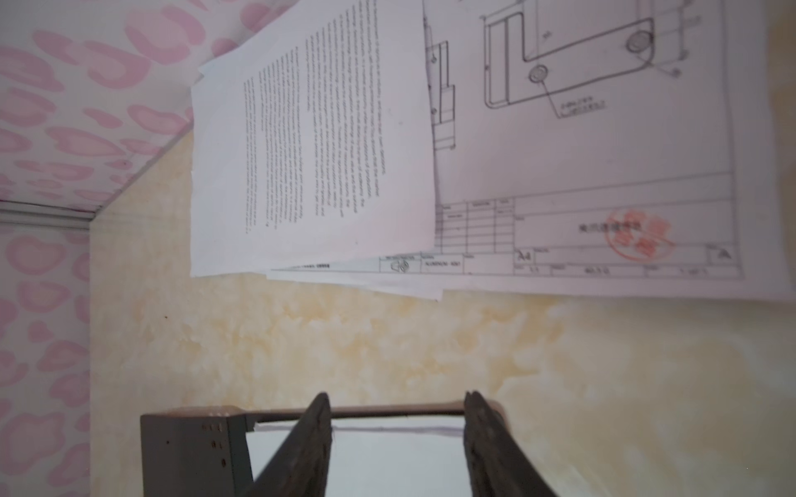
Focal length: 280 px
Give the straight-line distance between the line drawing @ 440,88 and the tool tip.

roughly 164 mm

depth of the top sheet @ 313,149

About 227 mm from the camera.

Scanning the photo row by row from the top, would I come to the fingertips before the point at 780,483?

Yes.

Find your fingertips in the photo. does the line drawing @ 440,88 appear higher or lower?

The line drawing @ 440,88 is higher in the photo.

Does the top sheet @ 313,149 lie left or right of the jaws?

The answer is left.

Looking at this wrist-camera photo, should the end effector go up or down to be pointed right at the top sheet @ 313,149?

I'd say up.

